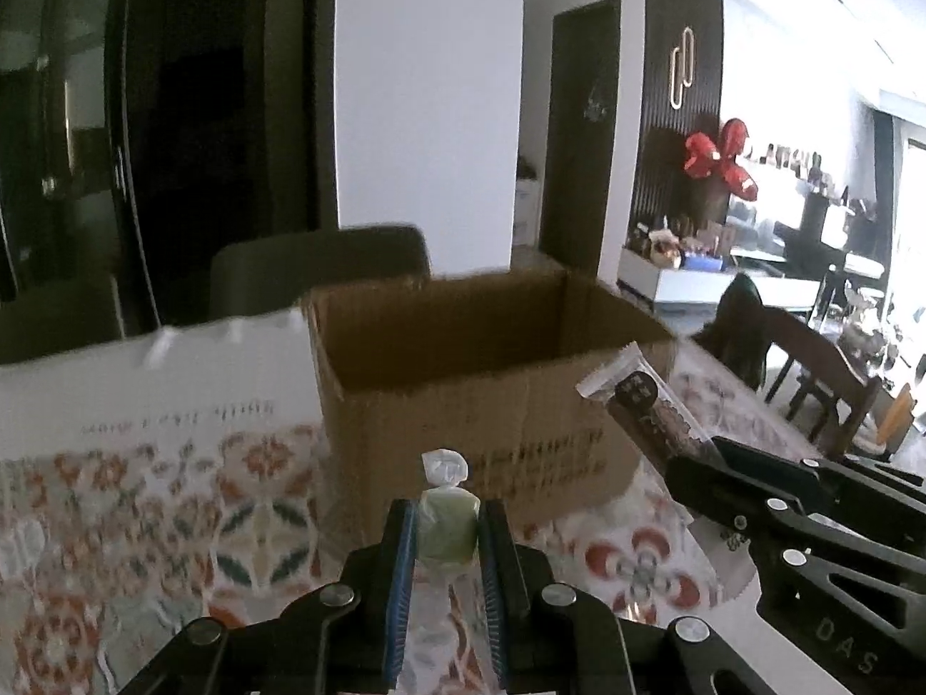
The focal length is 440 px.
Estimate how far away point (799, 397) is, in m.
0.552
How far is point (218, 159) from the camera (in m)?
1.203
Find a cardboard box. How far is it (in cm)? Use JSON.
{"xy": [393, 403], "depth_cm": 20.9}
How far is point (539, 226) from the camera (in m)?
3.472
